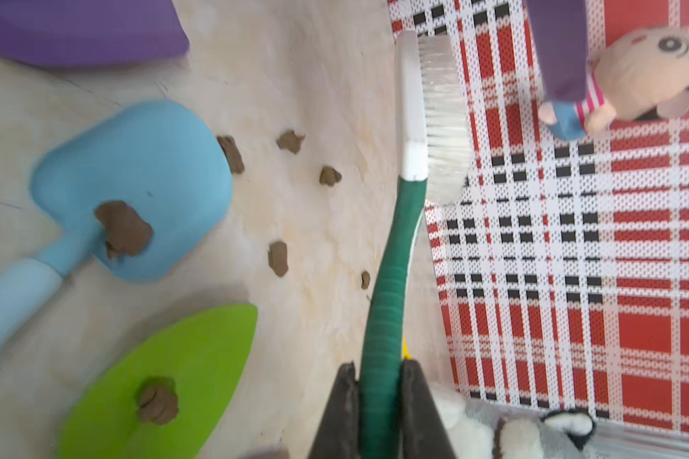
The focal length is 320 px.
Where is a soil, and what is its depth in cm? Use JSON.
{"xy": [280, 258], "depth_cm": 25.8}
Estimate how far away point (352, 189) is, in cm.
38.0
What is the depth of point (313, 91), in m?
0.325
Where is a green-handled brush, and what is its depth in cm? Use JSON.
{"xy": [411, 131], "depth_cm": 12.2}
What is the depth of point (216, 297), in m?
0.210
